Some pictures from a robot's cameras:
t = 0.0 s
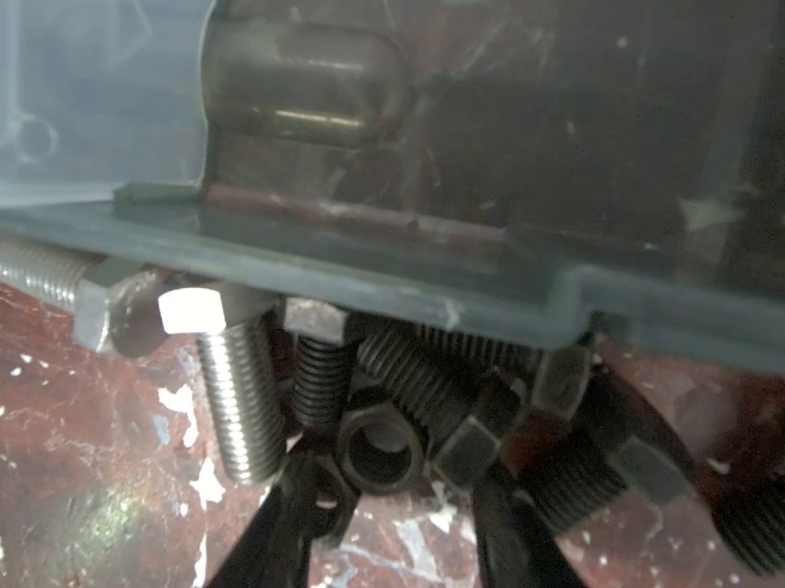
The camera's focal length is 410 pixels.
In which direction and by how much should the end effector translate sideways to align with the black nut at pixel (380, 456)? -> For the black nut at pixel (380, 456): 1 mm to the left.
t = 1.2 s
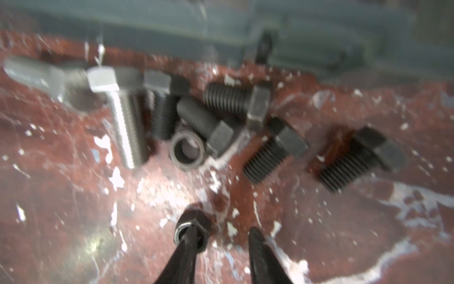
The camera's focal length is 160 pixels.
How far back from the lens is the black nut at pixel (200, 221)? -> About 98 mm.
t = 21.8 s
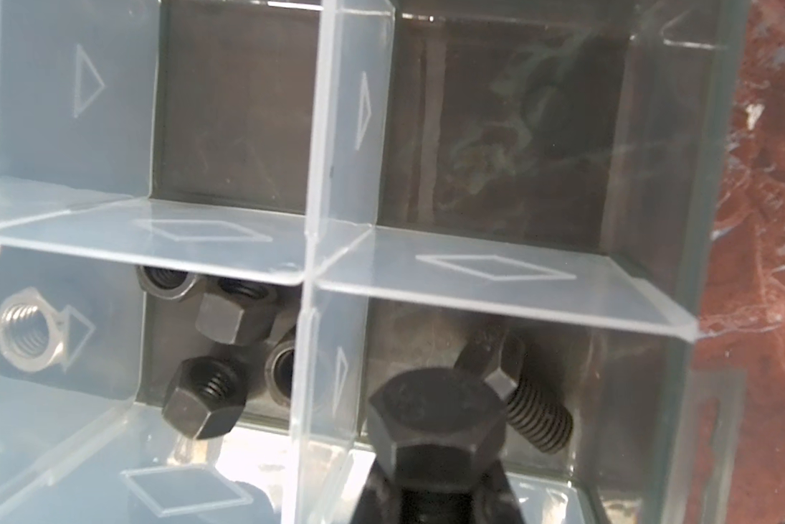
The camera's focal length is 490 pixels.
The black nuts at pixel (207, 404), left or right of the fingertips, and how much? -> Best guess: 61 mm to the left.
